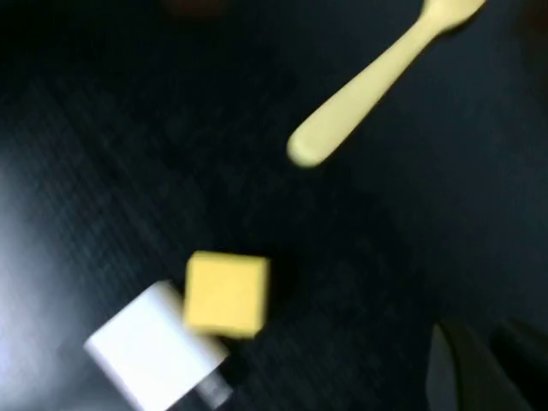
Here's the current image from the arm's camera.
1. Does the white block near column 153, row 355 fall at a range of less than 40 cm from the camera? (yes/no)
yes
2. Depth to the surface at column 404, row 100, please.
about 30.2 cm
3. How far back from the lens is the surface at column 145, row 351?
about 26.4 cm
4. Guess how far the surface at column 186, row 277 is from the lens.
about 29.7 cm
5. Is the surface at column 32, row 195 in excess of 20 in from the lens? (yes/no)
no
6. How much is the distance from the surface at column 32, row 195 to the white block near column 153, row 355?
about 12.4 cm
